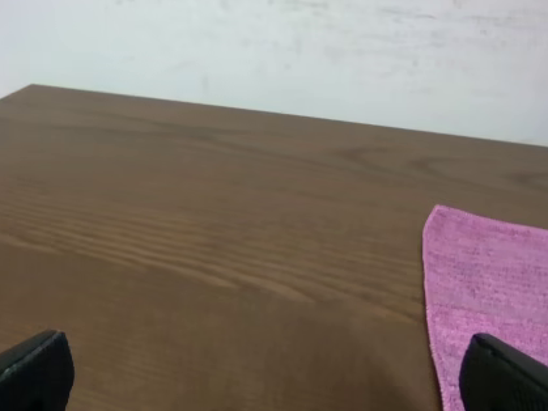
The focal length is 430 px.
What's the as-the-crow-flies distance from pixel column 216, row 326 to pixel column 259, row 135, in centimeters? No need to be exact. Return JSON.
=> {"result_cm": 32}
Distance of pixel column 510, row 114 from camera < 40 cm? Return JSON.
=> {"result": false}
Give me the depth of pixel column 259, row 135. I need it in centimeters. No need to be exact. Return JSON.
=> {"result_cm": 57}
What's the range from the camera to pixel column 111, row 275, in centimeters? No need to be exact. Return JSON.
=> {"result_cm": 34}
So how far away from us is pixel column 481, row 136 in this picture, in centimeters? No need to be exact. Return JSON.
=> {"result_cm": 61}
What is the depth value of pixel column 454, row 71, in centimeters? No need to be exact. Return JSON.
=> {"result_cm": 58}
